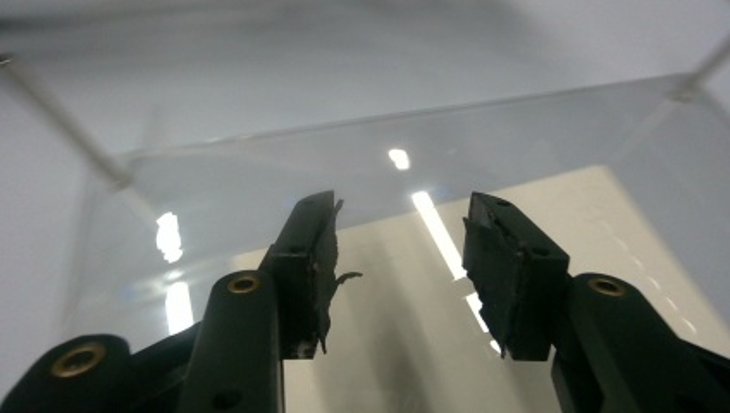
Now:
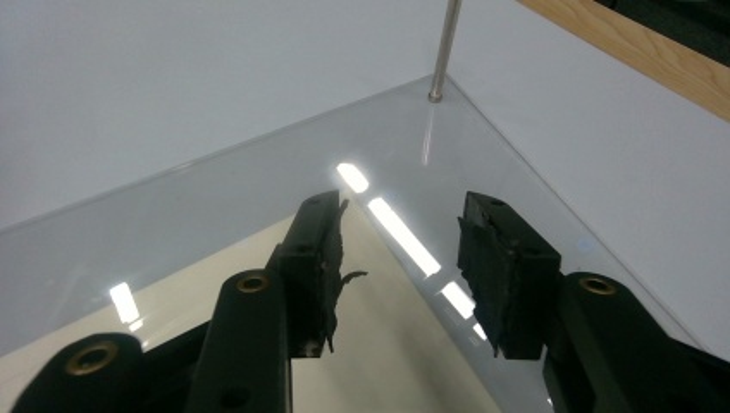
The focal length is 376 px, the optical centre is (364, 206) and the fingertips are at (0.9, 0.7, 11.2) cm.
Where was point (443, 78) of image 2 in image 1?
[699, 81]
